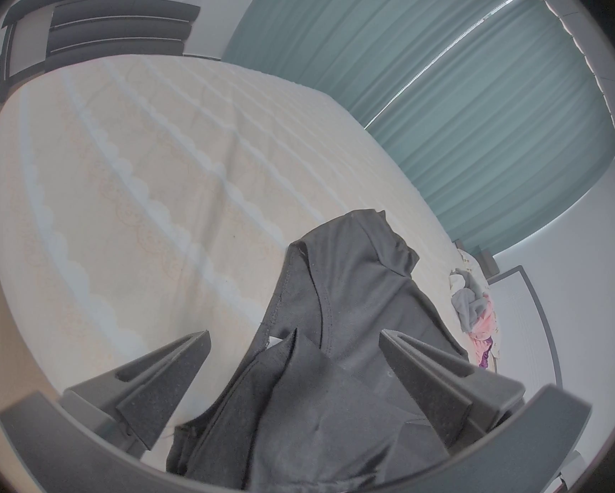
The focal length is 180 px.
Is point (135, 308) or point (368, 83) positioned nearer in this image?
point (135, 308)

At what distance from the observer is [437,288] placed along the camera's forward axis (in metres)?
0.449

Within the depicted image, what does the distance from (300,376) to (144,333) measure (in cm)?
11.3

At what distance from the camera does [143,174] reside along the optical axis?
12.0 cm

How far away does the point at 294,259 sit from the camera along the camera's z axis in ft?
0.611

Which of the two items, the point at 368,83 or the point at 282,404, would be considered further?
the point at 368,83

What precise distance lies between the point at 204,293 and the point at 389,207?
1.547 ft

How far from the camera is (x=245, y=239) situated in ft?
0.530

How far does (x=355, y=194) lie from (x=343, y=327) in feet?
0.860

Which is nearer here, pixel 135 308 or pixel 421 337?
pixel 135 308

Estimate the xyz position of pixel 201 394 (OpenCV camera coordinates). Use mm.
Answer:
(-65, 94, 86)

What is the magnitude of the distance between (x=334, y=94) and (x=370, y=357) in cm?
173.5

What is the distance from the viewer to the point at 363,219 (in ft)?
0.980

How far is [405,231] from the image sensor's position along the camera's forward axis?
1.507 ft

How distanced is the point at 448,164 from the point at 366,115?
753 mm

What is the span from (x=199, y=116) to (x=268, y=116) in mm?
155

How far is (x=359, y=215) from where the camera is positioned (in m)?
0.297

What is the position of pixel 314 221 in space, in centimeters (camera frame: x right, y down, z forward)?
(0.9, -3.2, 23.7)

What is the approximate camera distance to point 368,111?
1228 mm

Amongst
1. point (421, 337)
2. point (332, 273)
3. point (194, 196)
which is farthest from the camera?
point (421, 337)

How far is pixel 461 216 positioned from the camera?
1.358 m

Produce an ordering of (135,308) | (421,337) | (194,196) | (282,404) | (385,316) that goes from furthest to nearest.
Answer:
(421,337) > (385,316) > (194,196) > (282,404) > (135,308)

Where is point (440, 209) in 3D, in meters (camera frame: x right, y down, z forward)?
(1.162, -0.320, 1.411)
